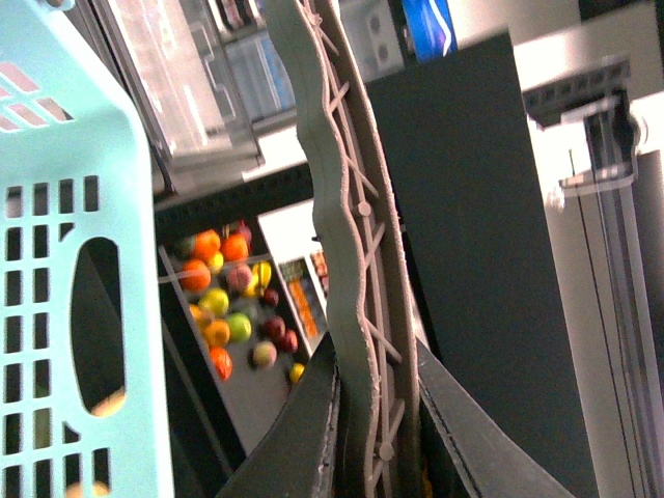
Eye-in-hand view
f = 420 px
Next, the distance between point 63,178 and point 407,340. [centimetres] Just the number. -> 28.6
Between point 58,251 and point 159,389, how far is it, in centimetres? Just the number. -> 11.8
What's the range from the camera to point 159,389, in centimetres? Just the number. -> 23.8
Camera-to-point 58,251 range, in centimetres? Just the number. -> 27.0
